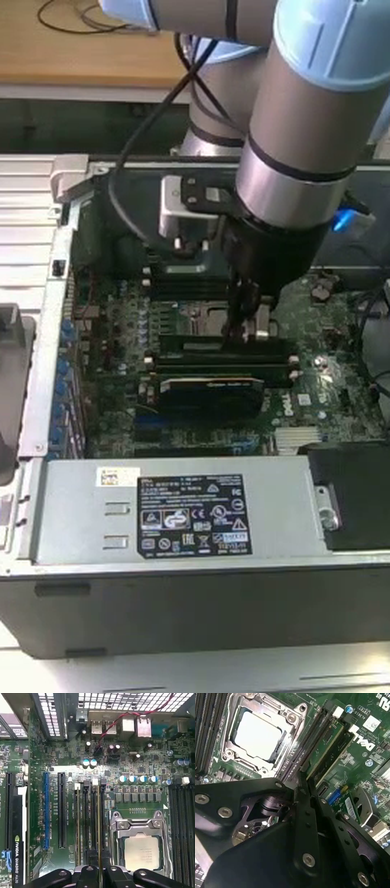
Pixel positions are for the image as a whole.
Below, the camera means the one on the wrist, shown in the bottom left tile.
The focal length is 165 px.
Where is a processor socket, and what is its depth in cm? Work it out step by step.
Pixel: (140, 846)
Endpoints: (110, 845), (168, 844)
Size in the image = √((168 − 110)² + (845 − 844)²) = 58 px
Physical size ≈ 7.4 cm
Distance from the camera = focal length × physical size / size in the image = 165 × 7.4 / 58 = 21.1 cm
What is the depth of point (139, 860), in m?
0.197
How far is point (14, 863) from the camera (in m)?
0.127
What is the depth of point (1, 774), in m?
0.198
